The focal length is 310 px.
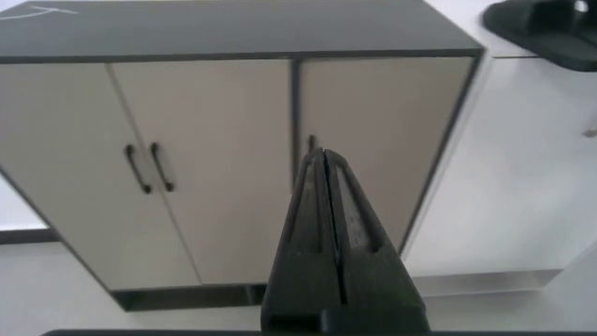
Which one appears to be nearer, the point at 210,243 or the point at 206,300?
the point at 210,243

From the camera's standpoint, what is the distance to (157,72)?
32.9 centimetres

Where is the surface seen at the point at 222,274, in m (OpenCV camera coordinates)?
(-0.163, 0.227, 0.653)

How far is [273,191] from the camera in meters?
0.468

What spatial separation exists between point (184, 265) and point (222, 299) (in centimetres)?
19.9

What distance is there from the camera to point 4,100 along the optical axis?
0.343 meters

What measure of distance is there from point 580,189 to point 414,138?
14.21 inches

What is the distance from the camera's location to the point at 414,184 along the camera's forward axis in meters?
0.477

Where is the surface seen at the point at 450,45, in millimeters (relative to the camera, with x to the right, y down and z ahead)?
(164, -132, 331)

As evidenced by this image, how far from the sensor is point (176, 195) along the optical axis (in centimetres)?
46.7

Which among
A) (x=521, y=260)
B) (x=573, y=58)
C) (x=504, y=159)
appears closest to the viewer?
(x=573, y=58)

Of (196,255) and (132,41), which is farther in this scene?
(196,255)

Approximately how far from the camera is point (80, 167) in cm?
41.7

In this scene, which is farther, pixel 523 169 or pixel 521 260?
pixel 521 260

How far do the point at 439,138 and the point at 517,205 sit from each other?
266mm

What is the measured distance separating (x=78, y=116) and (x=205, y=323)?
0.640 metres

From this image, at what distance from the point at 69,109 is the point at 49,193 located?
17.4cm

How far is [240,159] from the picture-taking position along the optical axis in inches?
16.58

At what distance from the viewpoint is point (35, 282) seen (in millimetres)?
887

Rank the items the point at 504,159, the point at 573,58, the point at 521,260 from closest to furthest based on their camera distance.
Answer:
the point at 573,58 → the point at 504,159 → the point at 521,260

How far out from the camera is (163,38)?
0.360 meters

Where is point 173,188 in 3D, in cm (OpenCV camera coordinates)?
(-18.6, 3.0, 45.5)

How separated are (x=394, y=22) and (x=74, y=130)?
0.423 m
